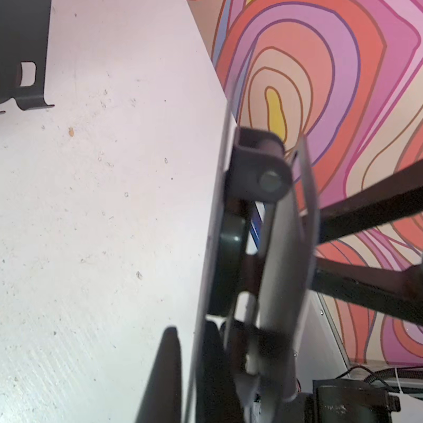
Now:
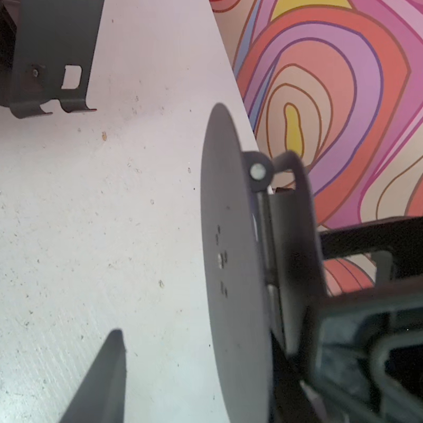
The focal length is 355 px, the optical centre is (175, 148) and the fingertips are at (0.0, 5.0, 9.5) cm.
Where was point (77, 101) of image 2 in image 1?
[34, 97]
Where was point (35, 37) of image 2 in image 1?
out of view
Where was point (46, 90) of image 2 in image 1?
out of view
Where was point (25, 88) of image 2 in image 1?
out of view
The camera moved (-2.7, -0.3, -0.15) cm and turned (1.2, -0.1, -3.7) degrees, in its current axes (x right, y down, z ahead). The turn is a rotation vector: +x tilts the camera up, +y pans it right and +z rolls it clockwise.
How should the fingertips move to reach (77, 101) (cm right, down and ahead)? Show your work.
Match in image 1: (34, 97)
Lens distortion: small
With the camera's turn undone = (34, 97) rotated by (-1.2, 0.1, 3.7) degrees = (38, 96)
Shift in x = 38 - 77 = -39 px
Pixels from centre = 38 - 175 = -137 px
Depth = (focal length × move right - pixels from centre × move ahead) / shift = (355 × (-2.7) - (-137) × (-0.15)) / (-39) = (-958.5 - 20.55) / (-39) = -979.05 / (-39) = 25.1 cm
Right of the camera = (x - centre x) × depth / focal length = (77 - 175) × 25.1 / 355 = -6.9 cm
Down from the camera = (y - centre y) × depth / focal length = (101 - 148) × 25.1 / 355 = -3.3 cm
Offset = (right, down, depth) - fingertips = (-6.9, -3.3, 25.1) - (0.0, 5.0, 9.5) = (-6.9, -8.3, 15.6) cm
Between the fingers? no
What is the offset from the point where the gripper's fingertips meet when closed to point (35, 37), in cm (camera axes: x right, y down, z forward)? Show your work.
Match in image 1: out of view, so can't triangulate
Depth ≈ 20.7 cm
Right of the camera ≈ -8.1 cm
Down from the camera ≈ -6.1 cm
Offset = (right, down, depth) - fingertips = (-8.1, -6.1, 20.7) - (0.0, 5.0, 9.5) = (-8.1, -11.1, 11.2) cm
Between the fingers? no
